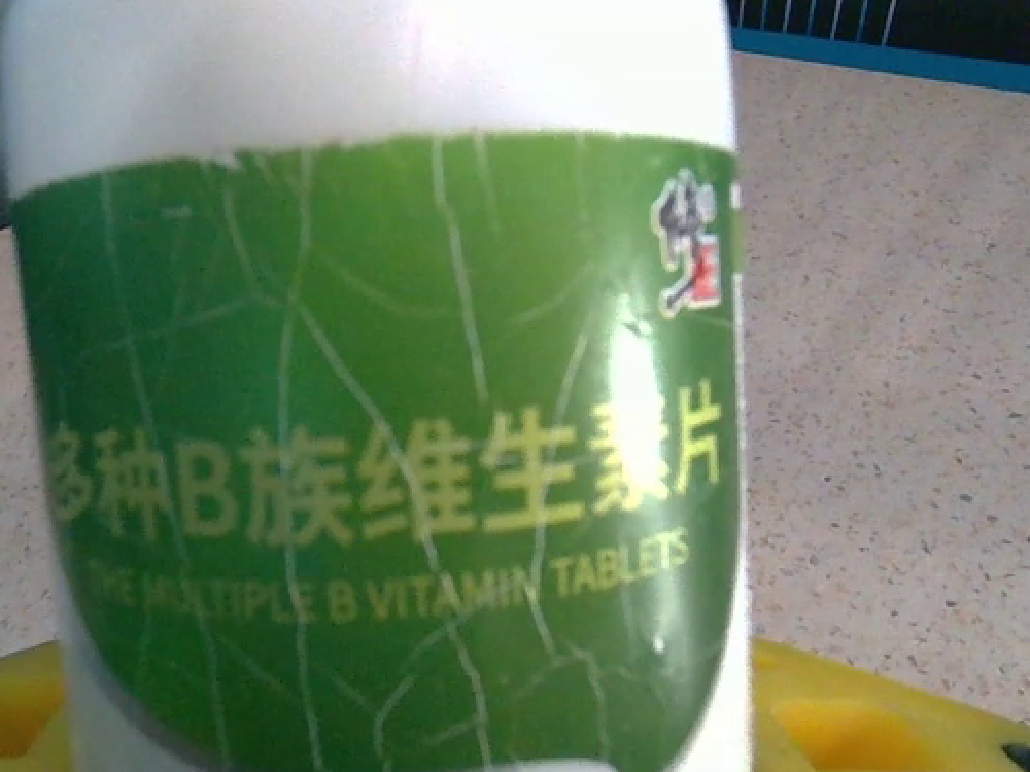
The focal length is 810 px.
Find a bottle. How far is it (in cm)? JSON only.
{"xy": [369, 141], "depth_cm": 4.6}
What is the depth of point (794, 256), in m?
0.40
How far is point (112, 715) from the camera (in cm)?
5.2
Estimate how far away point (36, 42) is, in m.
0.05
